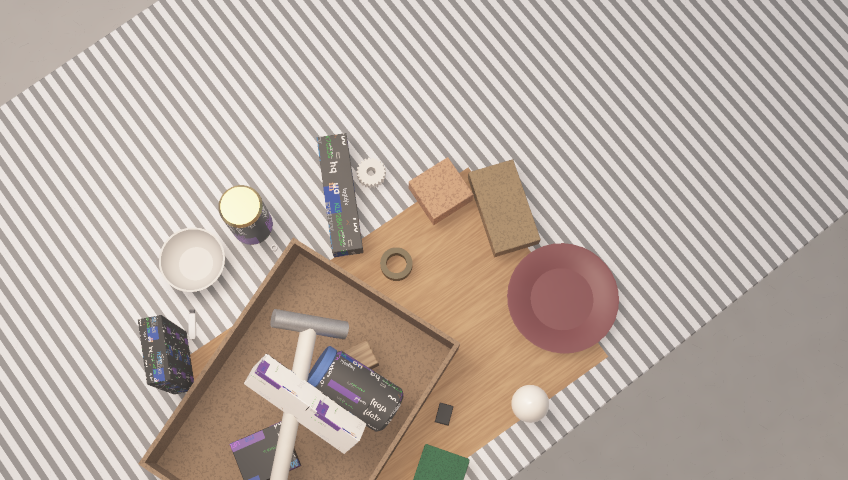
what depth is the jar at pixel (356, 388) at
[m] No need to be exact. Digits only. 1.5
Need depth of the plate at pixel (563, 298) from the camera. [m] No need to be exact. Digits only. 1.7
So how far away from us is pixel (698, 67) in this picture, in m? No need to be exact. Digits only. 1.8
Distance, the bowl at pixel (191, 259) to the jar at pixel (356, 388), in m? No need to be exact. Digits only. 0.4
